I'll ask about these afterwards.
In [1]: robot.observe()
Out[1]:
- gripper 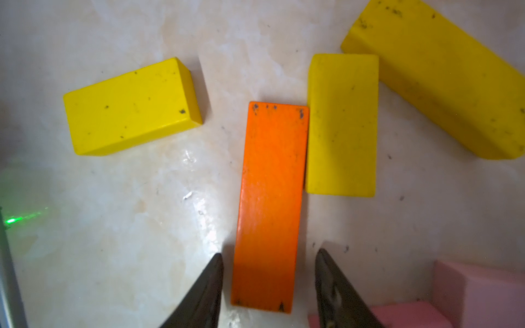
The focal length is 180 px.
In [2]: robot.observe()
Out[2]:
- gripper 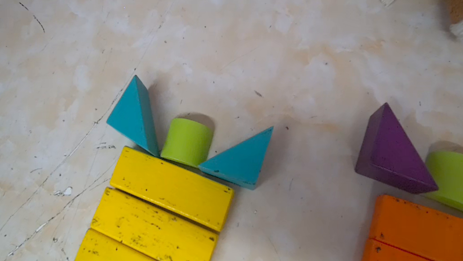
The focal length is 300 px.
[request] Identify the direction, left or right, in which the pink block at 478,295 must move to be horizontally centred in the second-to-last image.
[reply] Left.
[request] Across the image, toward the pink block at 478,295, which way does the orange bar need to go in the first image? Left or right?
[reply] Right.
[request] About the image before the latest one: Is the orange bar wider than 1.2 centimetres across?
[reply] Yes.
